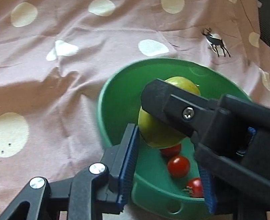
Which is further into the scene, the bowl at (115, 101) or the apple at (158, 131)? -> bowl
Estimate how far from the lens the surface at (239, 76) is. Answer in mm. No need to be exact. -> 449
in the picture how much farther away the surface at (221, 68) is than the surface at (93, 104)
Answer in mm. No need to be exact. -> 176
